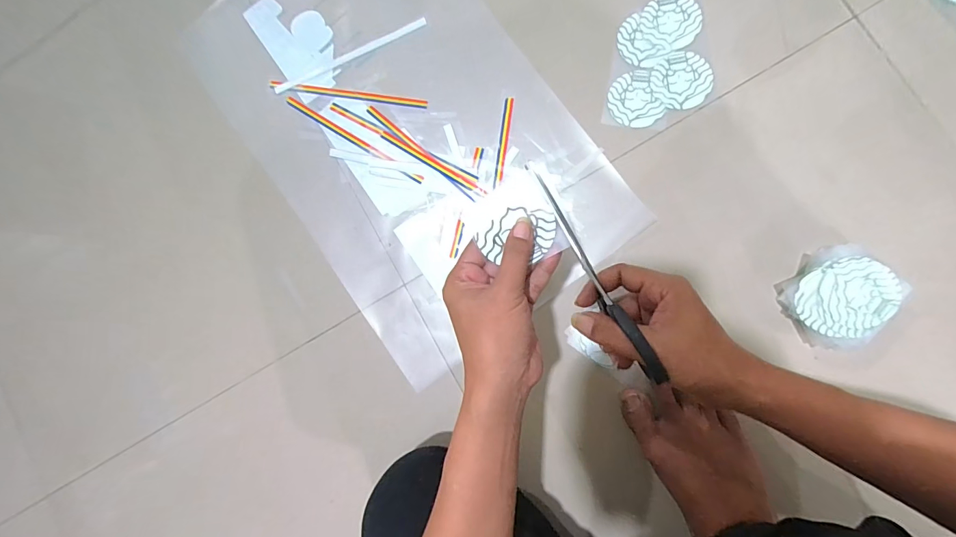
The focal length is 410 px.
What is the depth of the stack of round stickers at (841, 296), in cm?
43.3
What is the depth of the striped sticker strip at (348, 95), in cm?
54.2
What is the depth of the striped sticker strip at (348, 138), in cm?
53.9
